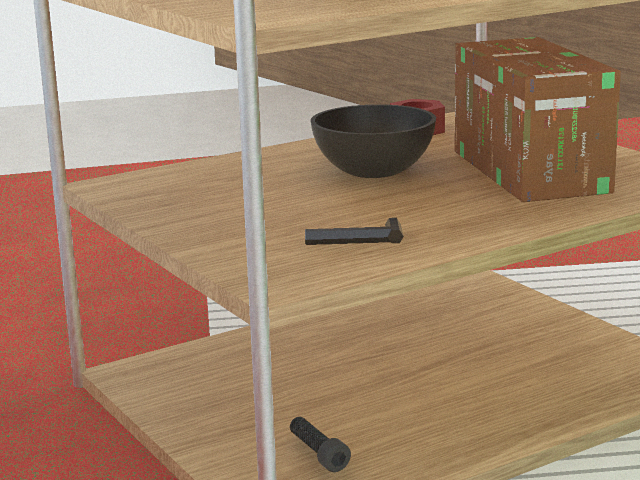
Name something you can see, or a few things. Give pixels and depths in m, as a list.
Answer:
- box (537, 117): 0.753 m
- bowl (373, 147): 0.801 m

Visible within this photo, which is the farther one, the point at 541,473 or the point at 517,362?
the point at 517,362

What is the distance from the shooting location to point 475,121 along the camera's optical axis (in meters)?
0.84

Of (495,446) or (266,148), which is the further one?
(266,148)

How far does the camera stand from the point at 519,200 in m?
0.78

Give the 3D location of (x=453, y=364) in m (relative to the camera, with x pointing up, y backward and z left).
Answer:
(-0.089, -0.876, -0.095)

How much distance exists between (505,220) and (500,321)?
223mm

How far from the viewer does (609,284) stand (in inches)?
41.04

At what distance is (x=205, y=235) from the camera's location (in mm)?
728

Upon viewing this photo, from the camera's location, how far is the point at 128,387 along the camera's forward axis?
0.86 metres

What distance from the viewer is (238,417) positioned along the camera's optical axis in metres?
0.81

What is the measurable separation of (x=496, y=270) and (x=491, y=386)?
0.26 m

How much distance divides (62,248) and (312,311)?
0.917ft

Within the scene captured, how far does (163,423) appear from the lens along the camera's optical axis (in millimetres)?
803

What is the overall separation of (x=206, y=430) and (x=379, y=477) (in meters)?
0.13

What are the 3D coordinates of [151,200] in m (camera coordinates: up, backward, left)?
(0.026, -0.797, 0.109)

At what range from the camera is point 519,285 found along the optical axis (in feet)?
3.33
